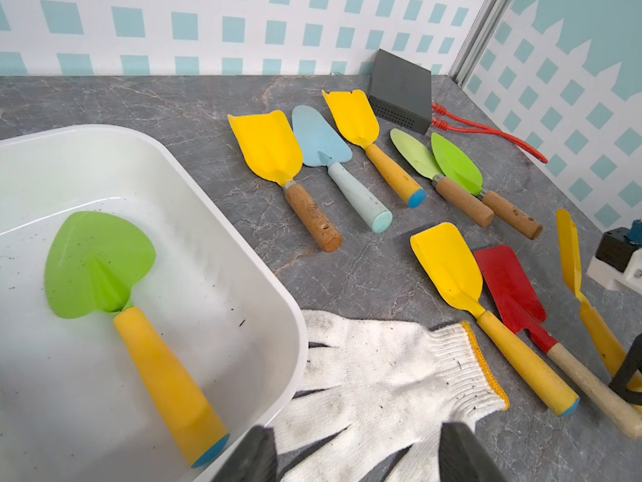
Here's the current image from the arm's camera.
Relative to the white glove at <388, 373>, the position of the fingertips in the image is lower.
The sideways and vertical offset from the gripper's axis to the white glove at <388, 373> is 2.9 cm right and 12.6 cm down.
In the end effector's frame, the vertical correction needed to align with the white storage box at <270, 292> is 4.1 cm down.
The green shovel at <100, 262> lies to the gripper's left.
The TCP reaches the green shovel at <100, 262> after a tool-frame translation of 17.3 cm left, 2.7 cm down and 14.6 cm forward.
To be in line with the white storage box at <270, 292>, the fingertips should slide 5.4 cm left.
